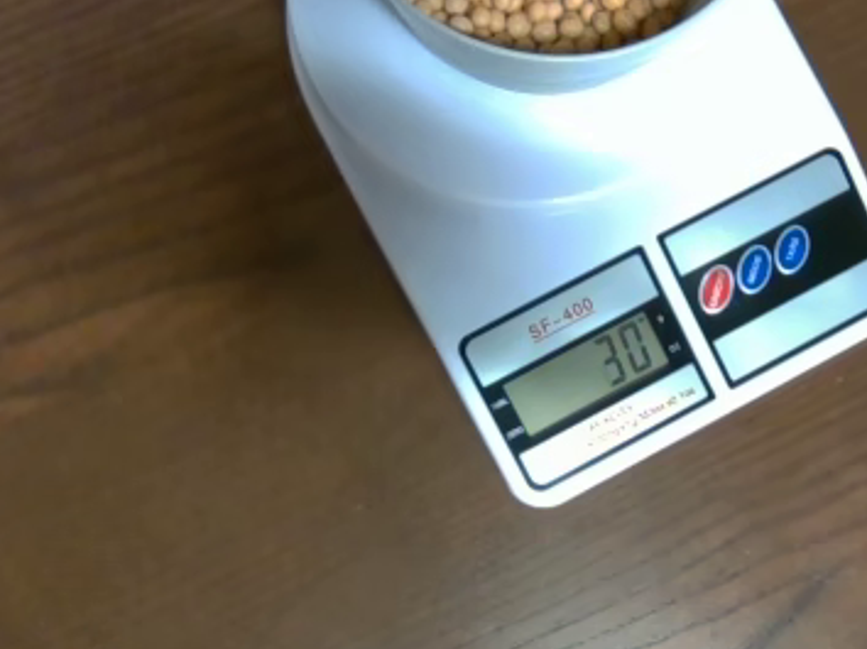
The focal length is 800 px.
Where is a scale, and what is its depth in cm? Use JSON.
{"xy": [630, 228], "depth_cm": 25.4}
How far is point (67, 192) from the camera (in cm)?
26.9
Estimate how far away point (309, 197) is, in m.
0.272
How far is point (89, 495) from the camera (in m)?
0.266
